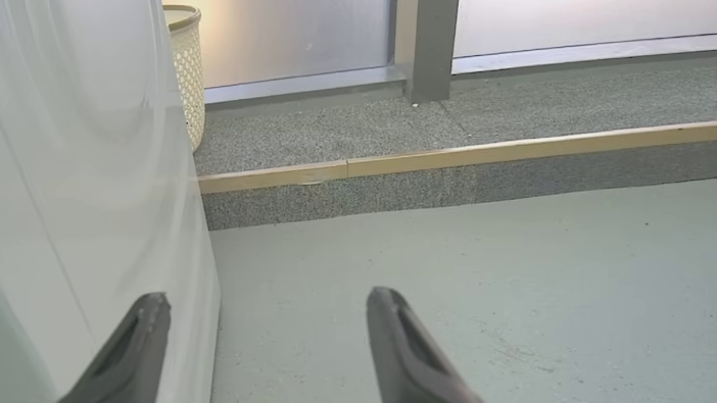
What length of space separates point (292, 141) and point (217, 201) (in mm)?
196

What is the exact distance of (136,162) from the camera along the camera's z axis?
0.393 meters

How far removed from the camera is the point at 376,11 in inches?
45.53

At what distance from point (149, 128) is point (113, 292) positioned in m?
0.187

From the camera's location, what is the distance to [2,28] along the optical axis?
0.205m

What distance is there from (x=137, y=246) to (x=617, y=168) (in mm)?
936

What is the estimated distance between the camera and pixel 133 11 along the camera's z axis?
41.9cm

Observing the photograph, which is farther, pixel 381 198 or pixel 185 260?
pixel 381 198

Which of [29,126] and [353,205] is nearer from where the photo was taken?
[29,126]

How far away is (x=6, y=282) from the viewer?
0.190m

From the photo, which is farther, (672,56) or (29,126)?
(672,56)

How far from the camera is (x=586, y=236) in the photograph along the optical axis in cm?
93.9

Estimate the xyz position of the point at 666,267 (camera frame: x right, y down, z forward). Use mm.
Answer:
(474, 106, 865)

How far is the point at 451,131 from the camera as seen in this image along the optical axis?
1.023 metres

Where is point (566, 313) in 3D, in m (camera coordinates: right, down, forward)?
(0.294, 0.163, 0.775)

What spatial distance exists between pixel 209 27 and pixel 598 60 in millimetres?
860

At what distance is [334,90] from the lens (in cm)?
112.9
